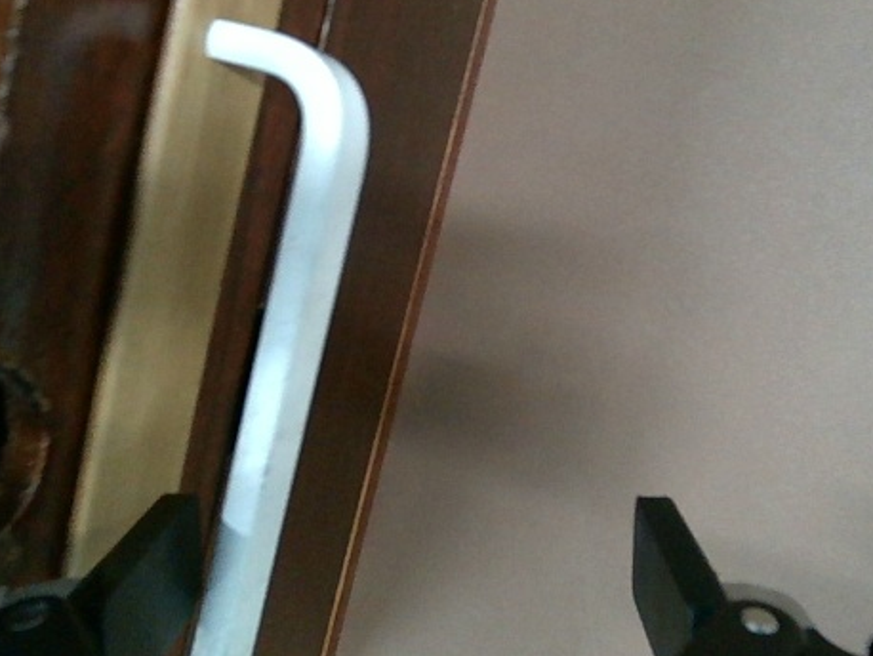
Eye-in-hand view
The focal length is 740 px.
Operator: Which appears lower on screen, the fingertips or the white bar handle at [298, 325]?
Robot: In the image, the fingertips appear lower than the white bar handle at [298, 325].
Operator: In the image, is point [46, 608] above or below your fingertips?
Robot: Point [46, 608] appears below the fingertips in the image.
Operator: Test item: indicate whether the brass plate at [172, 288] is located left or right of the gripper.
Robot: That's left.
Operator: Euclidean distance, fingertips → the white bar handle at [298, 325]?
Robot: Distance is 61 mm.
